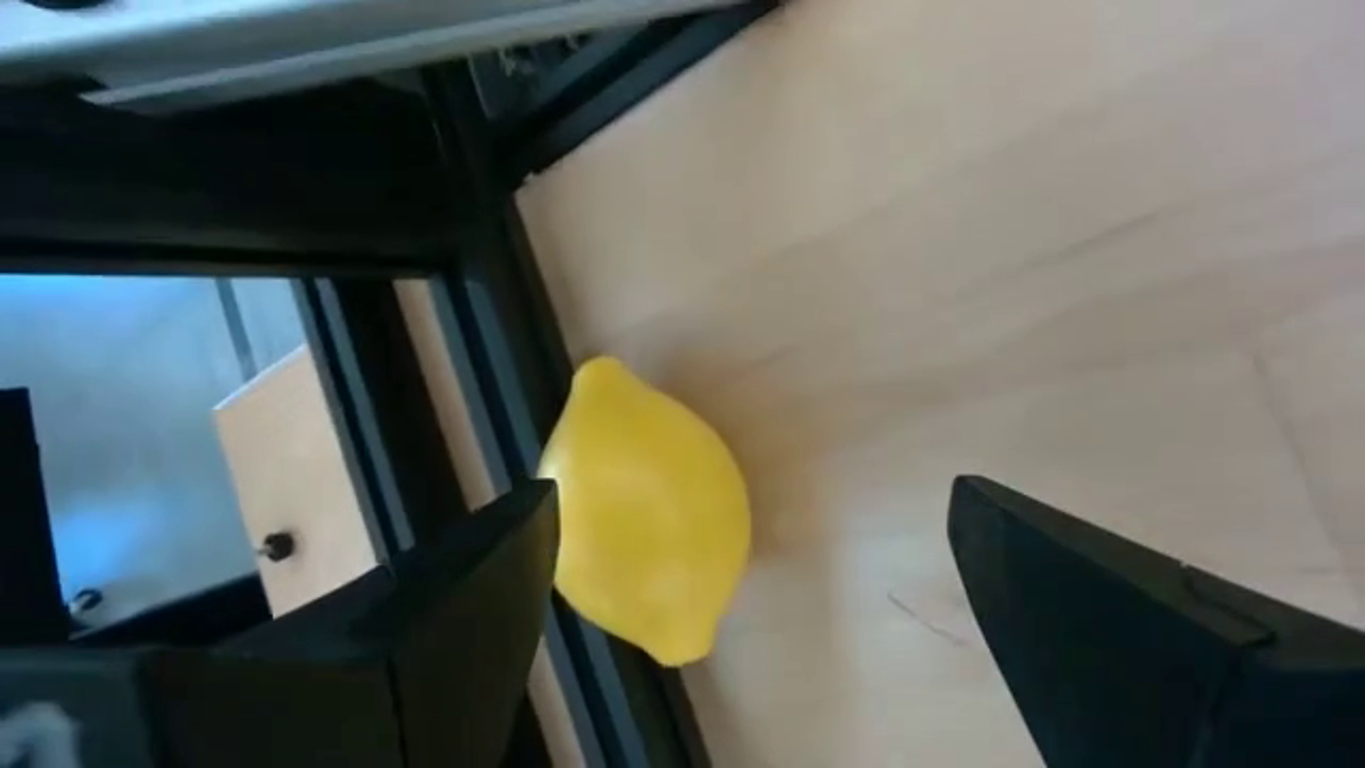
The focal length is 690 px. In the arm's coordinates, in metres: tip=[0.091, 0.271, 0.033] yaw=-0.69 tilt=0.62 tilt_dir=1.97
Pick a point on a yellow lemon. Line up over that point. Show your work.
Yellow lemon: pixel (638, 540)
Spot straight below the gripper: (841, 462)
Error right in the image ~ -0.027 m
Error up in the image ~ -0.012 m
Image right, in the arm's axes = (cos(yaw), sin(yaw)) = (cos(-0.69), sin(-0.69)) = (0.771, -0.637)
Image up, in the arm's axes = (-sin(yaw), cos(yaw)) = (0.637, 0.771)
Move = error right * image right + error up * image up = -0.027 * (0.771, -0.637) + (-0.012) * (0.637, 0.771) = (-0.028, 0.008) m
New position = tip + move = (0.091, 0.271) + (-0.028, 0.008) = (0.063, 0.279) m
Length of the move = sqrt((-0.028)**2 + 0.008**2) = 0.029 m
Lined up before moving (within 0.02 m)? 0.029 >= 0.02, so no
